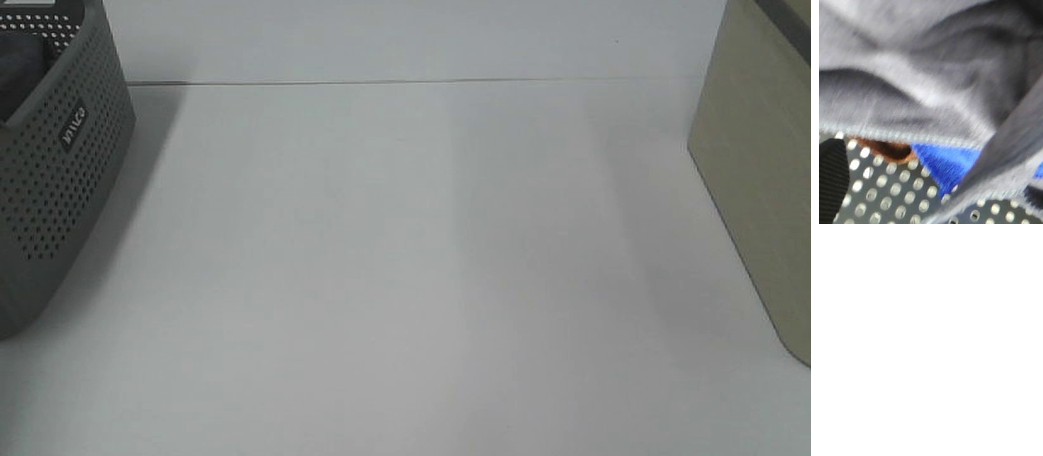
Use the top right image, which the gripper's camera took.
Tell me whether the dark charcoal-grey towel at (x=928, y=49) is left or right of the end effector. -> My answer: left.
